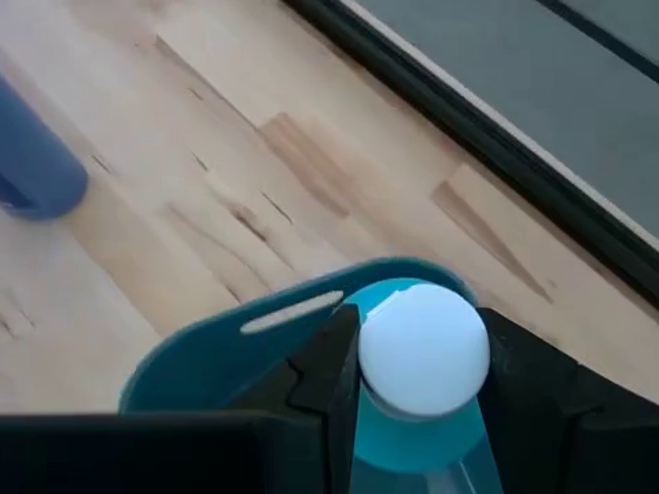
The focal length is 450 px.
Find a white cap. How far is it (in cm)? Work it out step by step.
Location: (423, 340)
Endpoints: (369, 384), (480, 318)
Size in the image = √((480 − 369)² + (384 − 318)²) = 129 px
Physical size ≈ 2.7 cm
Depth = focal length × physical size / size in the image = 450 × 2.7 / 129 = 9.4 cm
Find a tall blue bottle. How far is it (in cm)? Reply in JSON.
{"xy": [2, 151], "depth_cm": 21.6}
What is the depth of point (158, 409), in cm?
18.3
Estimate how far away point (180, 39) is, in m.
0.333
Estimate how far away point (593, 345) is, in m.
0.270
